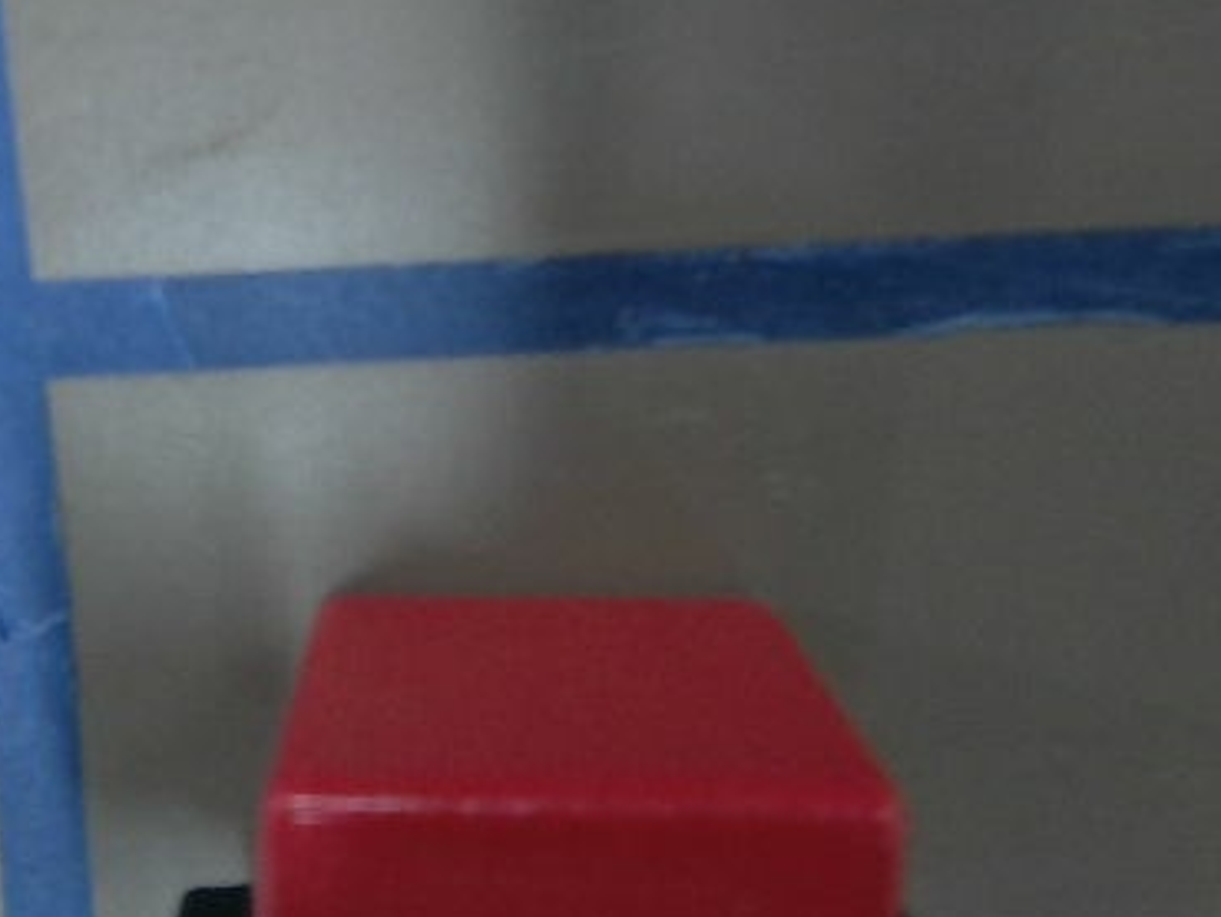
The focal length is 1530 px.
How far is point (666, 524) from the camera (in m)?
0.16
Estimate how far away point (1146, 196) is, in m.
0.16
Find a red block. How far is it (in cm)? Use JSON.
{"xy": [580, 885], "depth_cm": 11.5}
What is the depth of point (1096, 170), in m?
0.16
